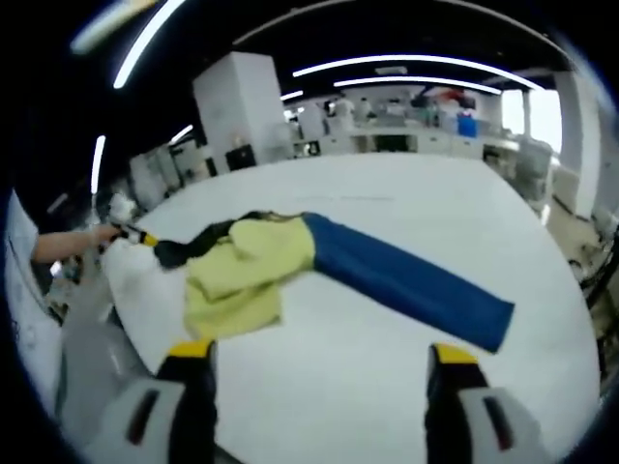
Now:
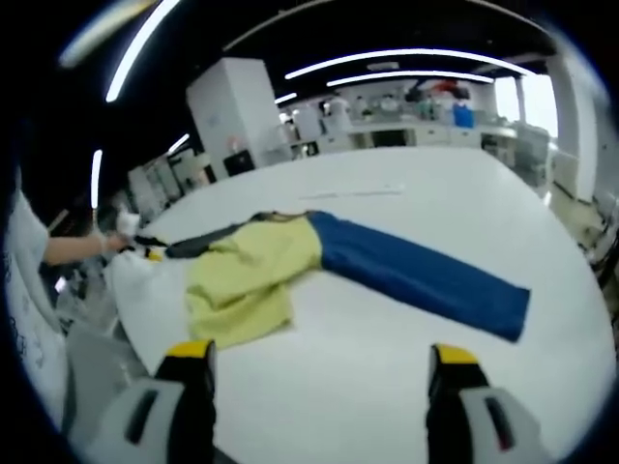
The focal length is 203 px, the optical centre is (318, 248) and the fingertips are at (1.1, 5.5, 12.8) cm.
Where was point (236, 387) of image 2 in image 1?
[228, 377]
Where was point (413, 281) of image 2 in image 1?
[401, 288]
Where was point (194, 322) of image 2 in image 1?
[190, 314]
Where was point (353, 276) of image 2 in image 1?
[343, 279]
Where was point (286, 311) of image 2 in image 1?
[279, 308]
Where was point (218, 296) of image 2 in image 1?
[213, 289]
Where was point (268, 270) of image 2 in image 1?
[263, 267]
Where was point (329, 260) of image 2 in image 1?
[321, 262]
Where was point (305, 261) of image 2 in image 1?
[298, 261]
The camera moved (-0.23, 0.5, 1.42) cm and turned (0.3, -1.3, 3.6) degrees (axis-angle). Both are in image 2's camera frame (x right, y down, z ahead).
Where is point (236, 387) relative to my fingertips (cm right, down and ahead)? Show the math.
Same point in image 1: (228, 377)
Lens distortion: too large to triangulate
Estimated depth ≈ 18.3 cm
Right of the camera ≈ -9.6 cm
Down from the camera ≈ 16.3 cm
Offset = (right, down, depth) - fingertips = (-9.6, 16.3, 18.3) - (1.1, 5.5, 12.8) = (-10.7, 10.8, 5.5) cm
Would closing now pinch that exact spot? no
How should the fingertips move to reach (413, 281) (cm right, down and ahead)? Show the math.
Same point in image 1: (401, 288)
Lens distortion: small
Without the rotation = (401, 288) rotated by (-0.3, 1.3, -3.6) degrees = (409, 284)
Shift in x = 409 - 413 = -4 px, too small to triangulate
Estimated depth ≈ 23.9 cm
Right of the camera ≈ 12.3 cm
Down from the camera ≈ 4.3 cm
Offset = (right, down, depth) - fingertips = (12.3, 4.3, 23.9) - (1.1, 5.5, 12.8) = (11.2, -1.2, 11.1) cm
Would closing now pinch that exact spot? no
